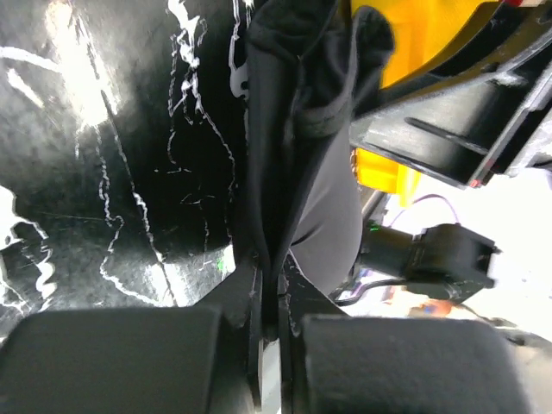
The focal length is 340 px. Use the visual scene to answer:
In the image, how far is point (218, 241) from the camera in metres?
0.192

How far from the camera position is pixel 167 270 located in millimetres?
163

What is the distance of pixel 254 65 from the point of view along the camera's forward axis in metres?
0.157

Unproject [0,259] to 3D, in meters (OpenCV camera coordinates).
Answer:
(-0.084, 0.015, 0.100)

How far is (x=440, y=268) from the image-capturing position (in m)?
0.370

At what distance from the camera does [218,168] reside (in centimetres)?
17.6

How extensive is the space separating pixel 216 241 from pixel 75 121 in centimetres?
9.9

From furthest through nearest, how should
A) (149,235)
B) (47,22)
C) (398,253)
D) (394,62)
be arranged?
(398,253)
(394,62)
(149,235)
(47,22)

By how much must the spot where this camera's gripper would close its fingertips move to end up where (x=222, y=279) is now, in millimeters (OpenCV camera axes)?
(-32, 23, 56)

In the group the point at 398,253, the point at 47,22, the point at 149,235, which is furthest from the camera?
the point at 398,253

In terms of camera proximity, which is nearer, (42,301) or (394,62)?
(42,301)

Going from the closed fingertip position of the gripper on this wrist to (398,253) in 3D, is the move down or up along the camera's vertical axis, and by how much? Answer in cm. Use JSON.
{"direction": "down", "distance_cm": 3.4}

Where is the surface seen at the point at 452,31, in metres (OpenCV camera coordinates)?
(0.128, -0.130, 0.242)

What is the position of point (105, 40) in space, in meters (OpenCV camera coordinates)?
(-0.057, -0.056, 0.110)

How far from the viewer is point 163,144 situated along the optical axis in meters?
0.141

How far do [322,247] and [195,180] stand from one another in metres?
0.069

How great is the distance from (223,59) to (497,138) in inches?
5.93

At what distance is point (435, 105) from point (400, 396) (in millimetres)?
181

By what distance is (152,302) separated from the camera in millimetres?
160

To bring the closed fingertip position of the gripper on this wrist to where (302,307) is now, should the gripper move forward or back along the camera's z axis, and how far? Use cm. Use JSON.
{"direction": "back", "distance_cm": 6.6}

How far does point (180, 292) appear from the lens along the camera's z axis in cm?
17.6

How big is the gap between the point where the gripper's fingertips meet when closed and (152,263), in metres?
0.056

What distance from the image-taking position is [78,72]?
4.15 inches

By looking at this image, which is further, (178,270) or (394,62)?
(394,62)

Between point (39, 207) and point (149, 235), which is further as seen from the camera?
point (149, 235)

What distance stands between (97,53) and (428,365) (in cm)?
12.5

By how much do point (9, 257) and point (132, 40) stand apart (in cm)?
8.2
